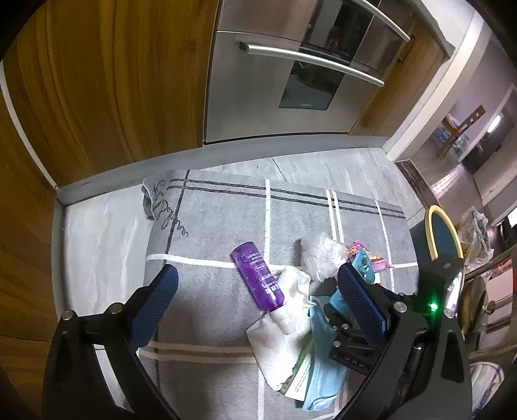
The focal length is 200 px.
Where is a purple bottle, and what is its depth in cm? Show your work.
Pixel: (258, 278)
Edge pixels: (252, 296), (277, 283)
Apparent size = √((277 − 252)² + (296 − 283)²) = 28 px
Physical size ≈ 3.3 cm
Depth = focal length × physical size / apparent size = 200 × 3.3 / 28 = 23.6 cm
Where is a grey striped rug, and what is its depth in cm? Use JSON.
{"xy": [210, 219], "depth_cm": 28.0}
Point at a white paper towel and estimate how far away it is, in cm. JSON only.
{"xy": [281, 339], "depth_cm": 20.7}
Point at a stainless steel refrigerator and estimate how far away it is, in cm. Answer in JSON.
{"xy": [258, 97], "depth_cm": 44.7}
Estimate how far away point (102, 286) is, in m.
0.375
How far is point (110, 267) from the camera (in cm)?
40.5
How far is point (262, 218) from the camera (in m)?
0.301
